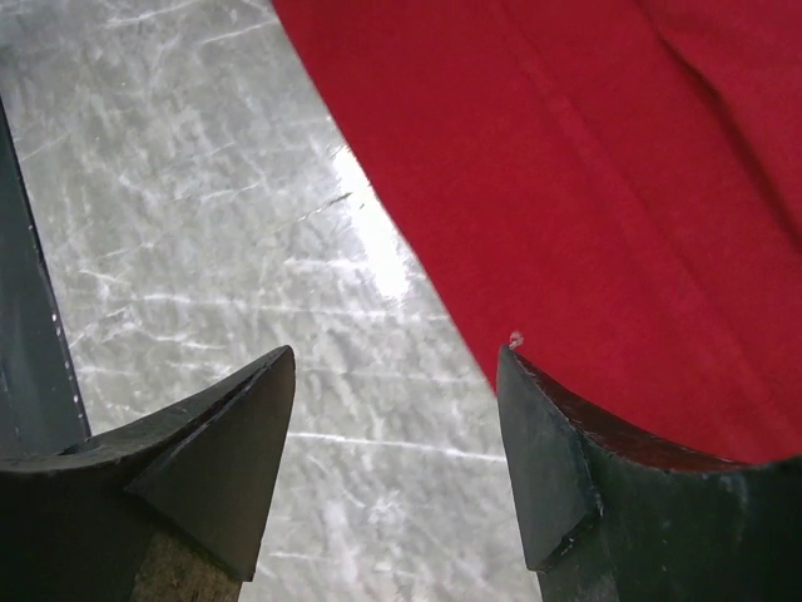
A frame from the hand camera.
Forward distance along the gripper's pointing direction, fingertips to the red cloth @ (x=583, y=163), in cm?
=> 13.1 centimeters
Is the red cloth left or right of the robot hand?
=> right
